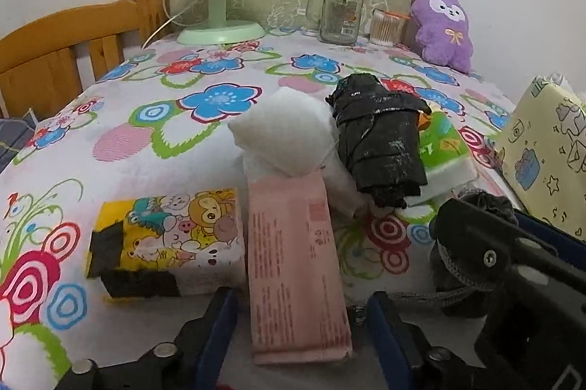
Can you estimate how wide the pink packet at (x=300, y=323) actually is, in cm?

3.8 cm

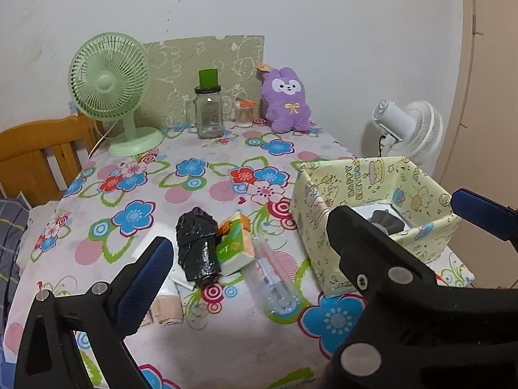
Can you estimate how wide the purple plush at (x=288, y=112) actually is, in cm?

11.7 cm

